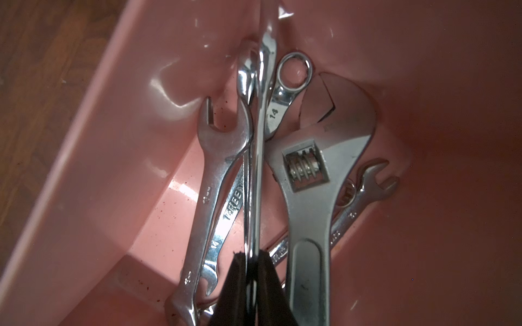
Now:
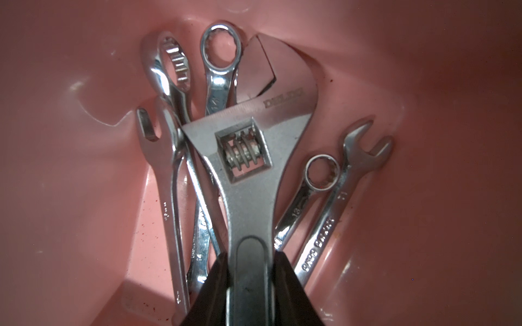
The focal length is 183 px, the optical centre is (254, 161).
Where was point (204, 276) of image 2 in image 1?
[212, 263]
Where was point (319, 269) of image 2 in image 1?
hidden
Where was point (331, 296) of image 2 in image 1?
hidden
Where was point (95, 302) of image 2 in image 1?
[101, 270]
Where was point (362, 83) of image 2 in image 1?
[387, 130]
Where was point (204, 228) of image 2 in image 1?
[227, 219]
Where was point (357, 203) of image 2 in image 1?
[359, 225]
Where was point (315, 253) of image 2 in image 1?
hidden
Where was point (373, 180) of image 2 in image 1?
[376, 209]
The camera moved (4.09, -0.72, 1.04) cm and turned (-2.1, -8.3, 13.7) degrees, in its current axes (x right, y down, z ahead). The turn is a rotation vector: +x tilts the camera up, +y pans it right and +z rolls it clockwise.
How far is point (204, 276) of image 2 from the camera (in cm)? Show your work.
In image 1: (212, 263)
Lens distortion: small, but non-square pixels can throw off triangulation
Depth ≈ 12.6 cm
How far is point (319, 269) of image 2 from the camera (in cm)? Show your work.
In image 1: hidden, so can't triangulate
Depth ≈ 12.6 cm
